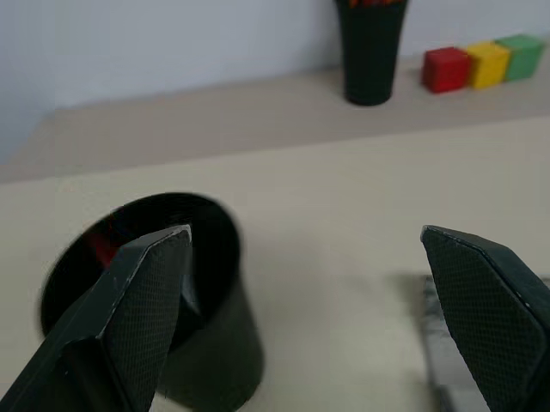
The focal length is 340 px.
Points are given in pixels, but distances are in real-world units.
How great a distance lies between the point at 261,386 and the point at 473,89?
1.352ft

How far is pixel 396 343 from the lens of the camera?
0.205 meters

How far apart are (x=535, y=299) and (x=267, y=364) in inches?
6.87

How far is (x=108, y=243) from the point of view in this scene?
162 millimetres

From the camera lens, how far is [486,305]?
0.072 m

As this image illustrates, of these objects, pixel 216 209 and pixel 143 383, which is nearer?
pixel 143 383

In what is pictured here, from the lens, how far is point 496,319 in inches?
2.70

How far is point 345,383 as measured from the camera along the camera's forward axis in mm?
194

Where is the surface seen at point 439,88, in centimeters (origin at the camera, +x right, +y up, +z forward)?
(20.2, 14.6, 41.4)

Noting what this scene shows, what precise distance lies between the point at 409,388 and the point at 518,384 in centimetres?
14.5

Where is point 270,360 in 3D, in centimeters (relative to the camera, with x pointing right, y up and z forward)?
(-0.3, -9.5, 20.9)

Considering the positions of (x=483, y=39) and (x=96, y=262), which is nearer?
(x=96, y=262)

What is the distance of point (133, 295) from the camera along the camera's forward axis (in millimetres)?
67

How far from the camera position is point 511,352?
0.210ft

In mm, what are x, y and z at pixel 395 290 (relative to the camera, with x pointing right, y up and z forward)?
(82, -57, 230)

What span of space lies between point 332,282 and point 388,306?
0.040m

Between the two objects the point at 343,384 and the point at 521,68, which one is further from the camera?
the point at 521,68

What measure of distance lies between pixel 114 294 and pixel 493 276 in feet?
0.248

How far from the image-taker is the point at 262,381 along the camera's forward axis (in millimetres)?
202

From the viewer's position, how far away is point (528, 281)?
0.066 meters

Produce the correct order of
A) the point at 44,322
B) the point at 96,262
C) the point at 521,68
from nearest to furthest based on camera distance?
1. the point at 44,322
2. the point at 96,262
3. the point at 521,68

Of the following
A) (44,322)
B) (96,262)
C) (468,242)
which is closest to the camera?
(468,242)

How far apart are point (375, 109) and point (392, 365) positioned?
0.304 metres
